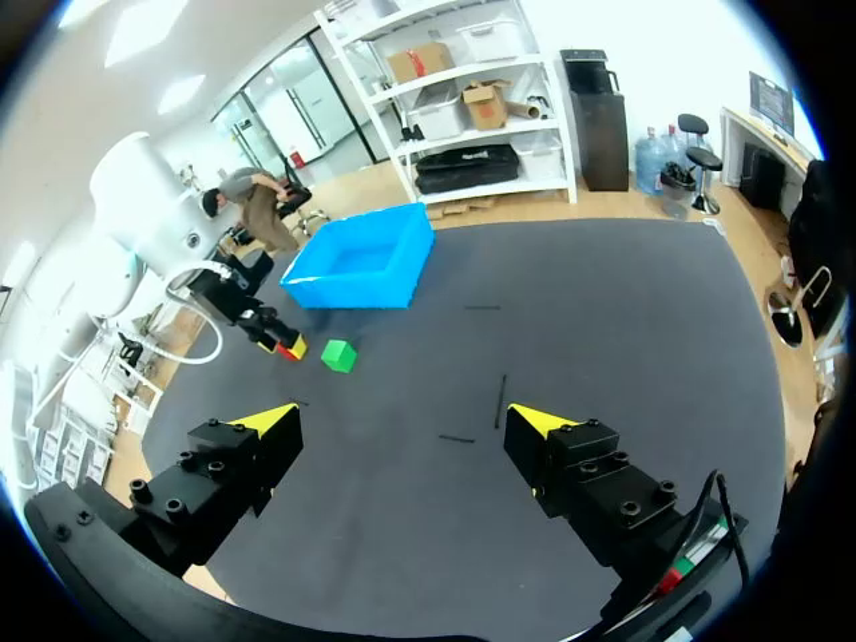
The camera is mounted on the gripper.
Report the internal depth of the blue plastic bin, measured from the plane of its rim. 7.1 cm.
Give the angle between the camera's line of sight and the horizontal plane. 47°.
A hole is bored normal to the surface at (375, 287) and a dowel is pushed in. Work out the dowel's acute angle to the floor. 4°.
